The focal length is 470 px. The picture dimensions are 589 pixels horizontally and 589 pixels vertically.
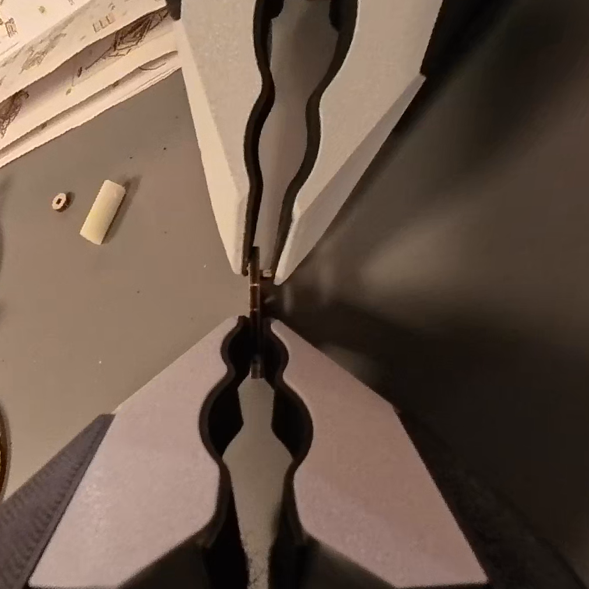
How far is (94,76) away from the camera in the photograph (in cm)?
25.1

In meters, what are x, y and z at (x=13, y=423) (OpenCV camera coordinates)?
(-0.121, 0.056, 0.187)

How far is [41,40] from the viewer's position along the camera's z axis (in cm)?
27.5

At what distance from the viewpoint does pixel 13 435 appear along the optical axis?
7.25 inches

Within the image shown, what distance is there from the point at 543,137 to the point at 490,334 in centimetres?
6.2

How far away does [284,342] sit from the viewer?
0.392ft

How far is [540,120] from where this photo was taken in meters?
0.155

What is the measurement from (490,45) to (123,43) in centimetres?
17.3

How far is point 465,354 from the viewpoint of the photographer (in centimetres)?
13.2

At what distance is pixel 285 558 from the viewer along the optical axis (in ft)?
0.406

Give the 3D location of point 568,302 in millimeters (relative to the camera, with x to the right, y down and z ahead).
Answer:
(71, 4, 129)

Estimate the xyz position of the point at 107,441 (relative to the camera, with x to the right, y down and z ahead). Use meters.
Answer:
(-0.035, 0.028, 0.083)

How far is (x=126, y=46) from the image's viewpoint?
0.816 feet

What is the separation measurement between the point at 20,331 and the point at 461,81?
0.203 meters

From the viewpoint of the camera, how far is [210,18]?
0.123m
